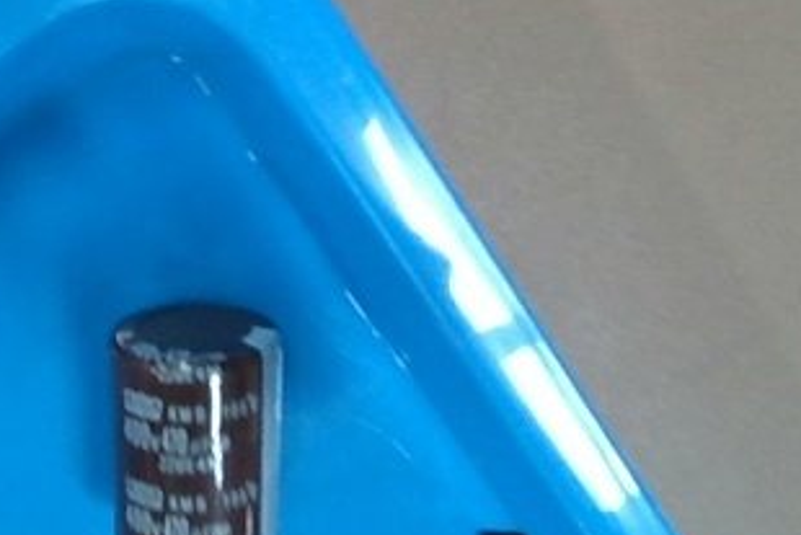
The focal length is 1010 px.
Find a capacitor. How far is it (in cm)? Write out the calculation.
Location: (192, 453)
Endpoints: (117, 454), (280, 454)
Size in the image = 280 - 117 = 163 px
Real size ~ 2.8 cm
Distance from the camera = focal length * real size / size in the image = 1010 * 2.8 / 163 = 17.3 cm
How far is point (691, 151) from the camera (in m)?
0.192
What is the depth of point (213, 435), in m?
0.165
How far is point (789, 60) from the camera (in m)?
0.189
